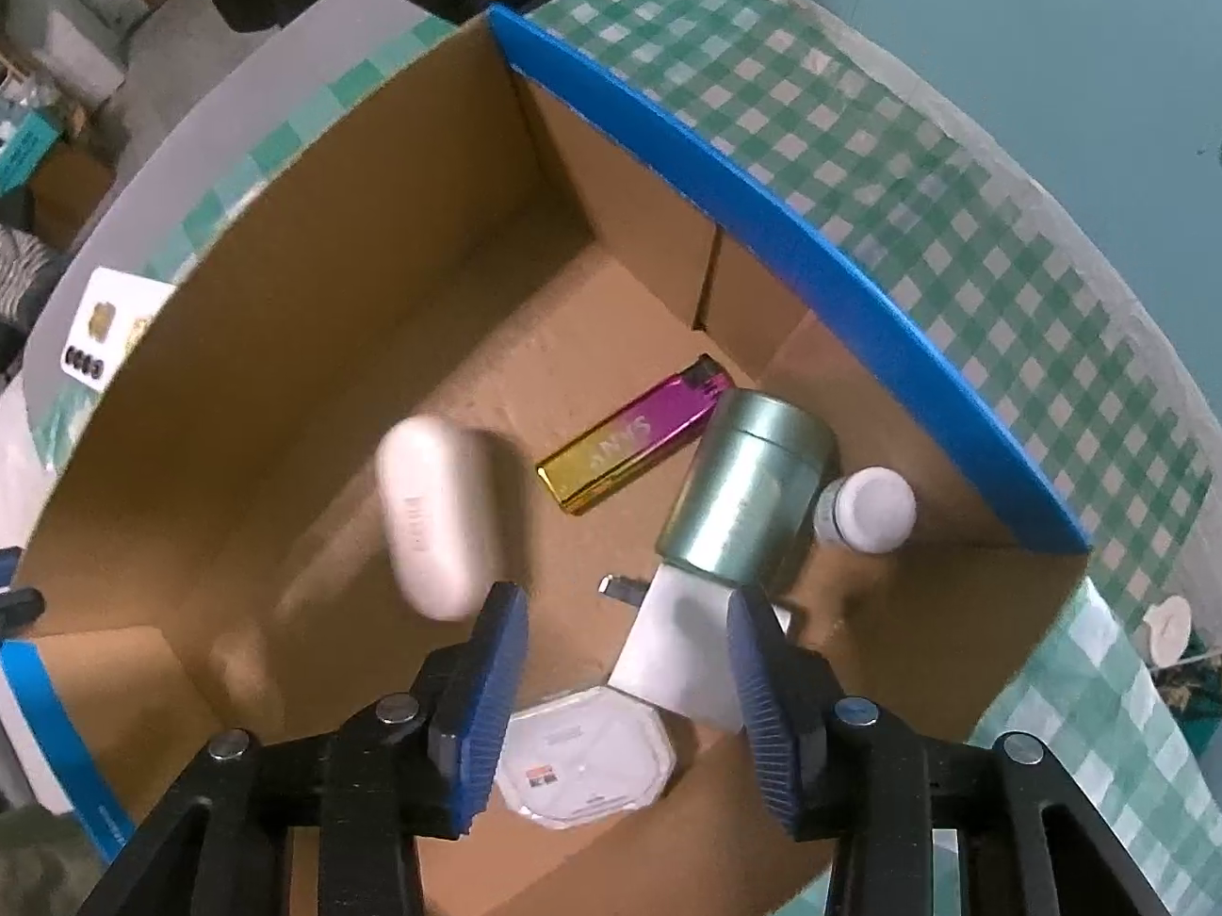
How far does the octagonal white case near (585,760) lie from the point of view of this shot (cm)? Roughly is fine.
19

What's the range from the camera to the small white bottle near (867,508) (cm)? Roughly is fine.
17

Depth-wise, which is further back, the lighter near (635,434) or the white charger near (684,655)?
lighter

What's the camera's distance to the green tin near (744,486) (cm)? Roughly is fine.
18

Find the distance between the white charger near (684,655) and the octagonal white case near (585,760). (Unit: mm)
55

